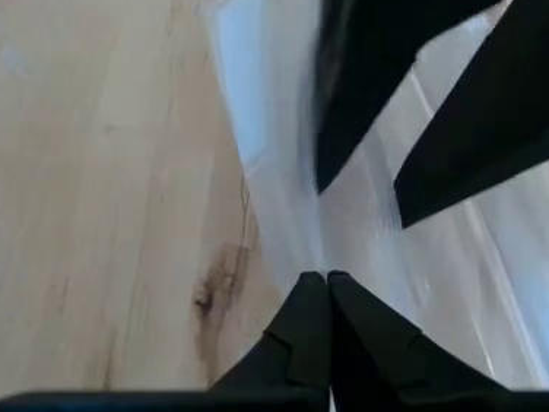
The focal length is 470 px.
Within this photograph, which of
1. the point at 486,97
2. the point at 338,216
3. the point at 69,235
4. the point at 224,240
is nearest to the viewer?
the point at 486,97

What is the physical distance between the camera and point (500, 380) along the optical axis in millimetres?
206

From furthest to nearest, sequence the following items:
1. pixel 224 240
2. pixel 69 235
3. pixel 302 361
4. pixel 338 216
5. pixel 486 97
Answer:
pixel 338 216
pixel 224 240
pixel 69 235
pixel 486 97
pixel 302 361

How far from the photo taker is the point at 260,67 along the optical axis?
19.3 cm

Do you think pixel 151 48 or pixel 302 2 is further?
pixel 302 2

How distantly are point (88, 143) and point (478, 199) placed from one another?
0.571 feet

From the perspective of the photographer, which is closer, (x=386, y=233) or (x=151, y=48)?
(x=151, y=48)

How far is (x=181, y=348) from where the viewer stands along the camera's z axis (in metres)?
0.155

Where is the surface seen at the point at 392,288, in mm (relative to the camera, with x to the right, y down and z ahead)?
(49, 34, 194)

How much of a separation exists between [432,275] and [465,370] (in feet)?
0.486

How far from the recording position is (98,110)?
6.41 inches

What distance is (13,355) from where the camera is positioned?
136mm

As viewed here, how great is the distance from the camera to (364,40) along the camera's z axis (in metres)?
0.107

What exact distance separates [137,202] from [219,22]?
81 millimetres

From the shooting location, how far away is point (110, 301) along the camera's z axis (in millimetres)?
150

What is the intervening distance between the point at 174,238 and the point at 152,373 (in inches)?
1.74

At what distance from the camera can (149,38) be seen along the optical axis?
0.579 ft

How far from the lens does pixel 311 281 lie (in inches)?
3.91

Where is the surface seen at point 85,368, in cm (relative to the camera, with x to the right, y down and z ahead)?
(-5.7, 4.9, 14.3)

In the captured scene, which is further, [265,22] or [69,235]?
[265,22]

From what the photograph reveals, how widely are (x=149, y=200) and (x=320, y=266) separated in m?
0.069

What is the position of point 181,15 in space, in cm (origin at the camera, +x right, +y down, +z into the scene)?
(-3.5, -7.3, 18.4)

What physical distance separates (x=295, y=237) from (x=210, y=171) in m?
0.040
